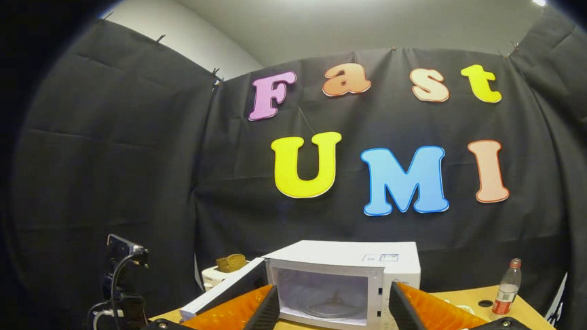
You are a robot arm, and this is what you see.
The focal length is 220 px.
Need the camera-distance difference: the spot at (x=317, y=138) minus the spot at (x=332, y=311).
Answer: Approximately 0.495 m.
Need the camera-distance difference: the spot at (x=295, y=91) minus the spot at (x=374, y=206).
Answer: Approximately 0.315 m.
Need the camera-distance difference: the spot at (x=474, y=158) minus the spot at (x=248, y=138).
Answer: Approximately -0.470 m.
